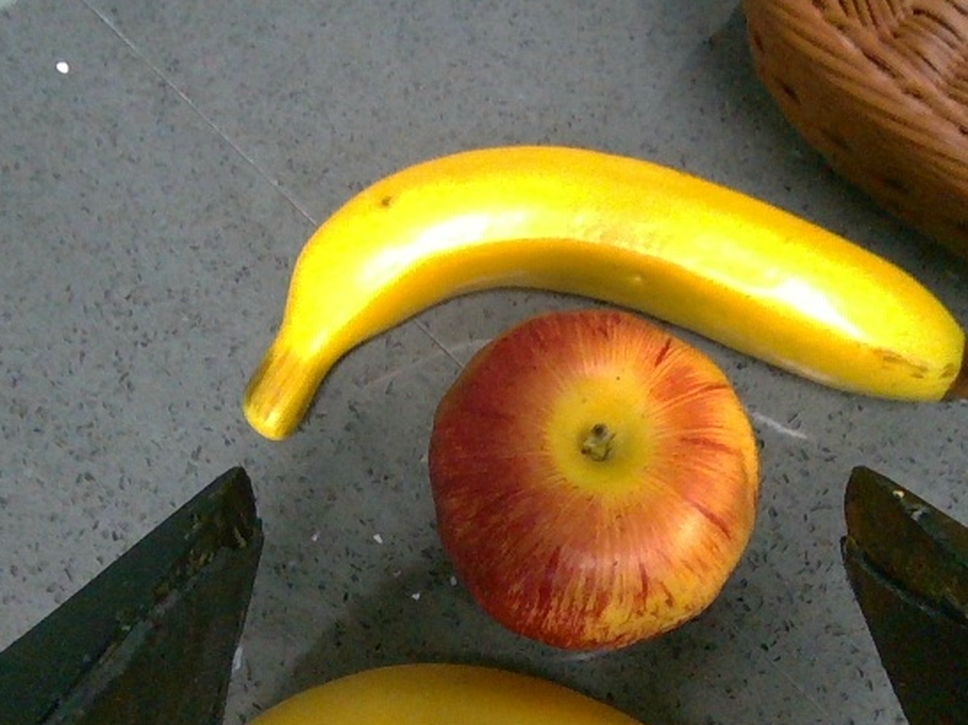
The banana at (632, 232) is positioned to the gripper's right.
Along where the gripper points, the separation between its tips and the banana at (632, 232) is 10 cm.
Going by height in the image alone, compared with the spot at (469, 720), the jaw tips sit higher.
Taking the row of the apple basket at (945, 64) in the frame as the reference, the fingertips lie below it.
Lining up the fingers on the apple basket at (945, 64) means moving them 15 cm to the right and 3 cm up.
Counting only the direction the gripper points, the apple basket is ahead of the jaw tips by 17 cm.
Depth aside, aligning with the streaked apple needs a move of 1 cm to the right and 2 cm down.
